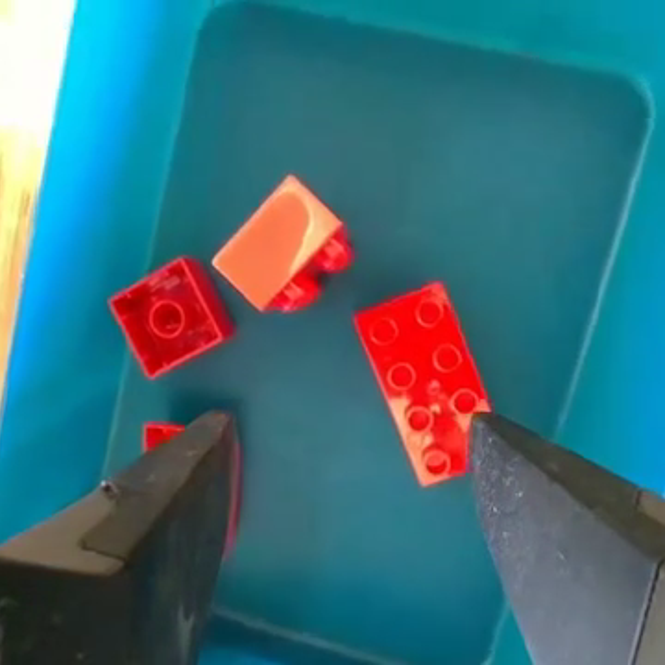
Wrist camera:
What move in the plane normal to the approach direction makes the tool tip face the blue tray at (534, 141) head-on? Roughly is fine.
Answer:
Right: 3 inches / up: 2 inches
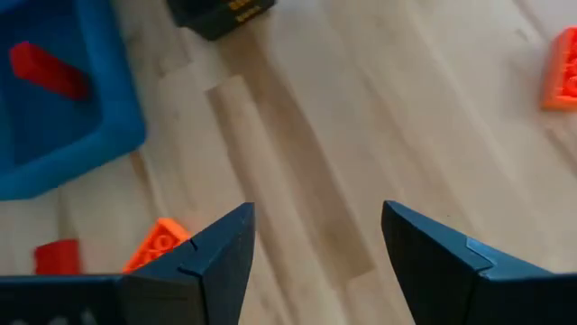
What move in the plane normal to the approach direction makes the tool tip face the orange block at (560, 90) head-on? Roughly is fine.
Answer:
Right: 8 inches / up: 1 inch
